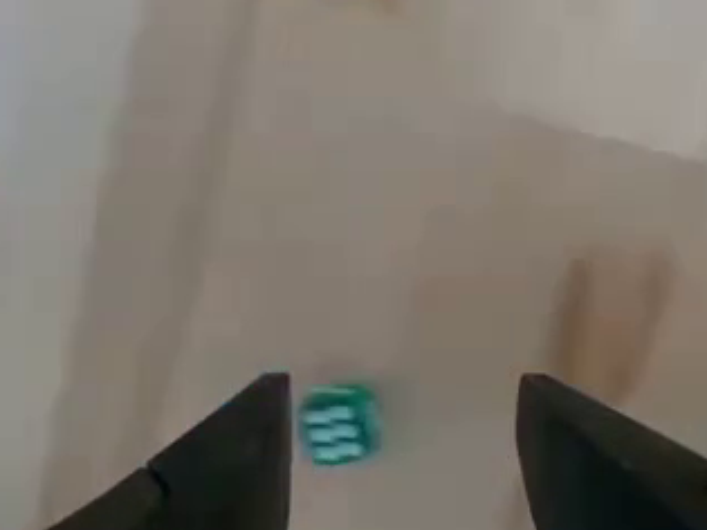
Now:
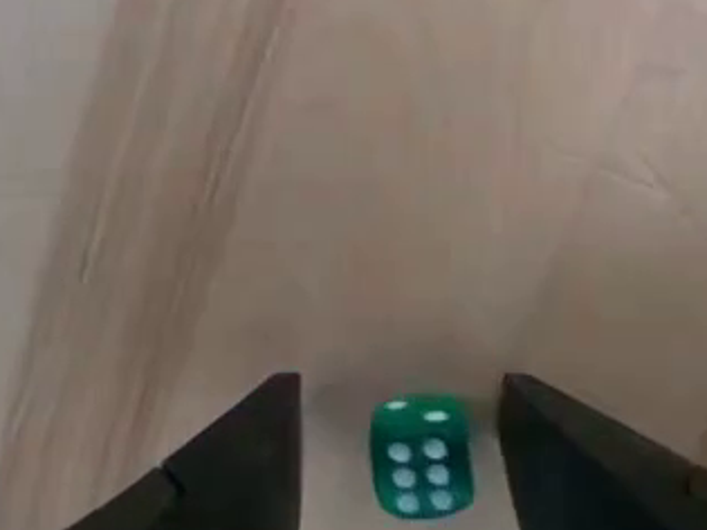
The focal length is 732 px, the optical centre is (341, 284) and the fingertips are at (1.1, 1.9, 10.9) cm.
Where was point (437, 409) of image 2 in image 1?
[343, 387]
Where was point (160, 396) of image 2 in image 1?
[159, 396]
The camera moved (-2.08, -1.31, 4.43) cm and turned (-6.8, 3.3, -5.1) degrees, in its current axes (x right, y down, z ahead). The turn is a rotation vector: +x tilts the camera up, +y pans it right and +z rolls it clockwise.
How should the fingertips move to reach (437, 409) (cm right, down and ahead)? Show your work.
In image 1: (343, 387)
Lens distortion: small
Without the rotation = (343, 387) rotated by (6.8, -3.3, 5.1) degrees = (296, 298)
Disparity in x = 296 - 437 = -141 px
Pixels from centre = 296 - 341 = -45 px
Depth = (focal length × move right - pixels from centre × move ahead) / disparity = (732 × (-2.08) - (-45) × 4.43) / (-141) = (-1522.56 - (-199.35)) / (-141) = -1323.21 / (-141) = 9.4 cm
Right of the camera = (x - centre x) × depth / focal length = (437 - 341) × 9.4 / 732 = 1.2 cm
Down from the camera = (y - centre y) × depth / focal length = (409 - 284) × 9.4 / 732 = 1.6 cm
From the fingertips = (right, down, depth) - fingertips = (1.2, 1.6, 9.4) - (1.1, 1.9, 10.9) = (0.1, -0.3, -1.5) cm
If I closed now, would that point be between the fingertips? yes
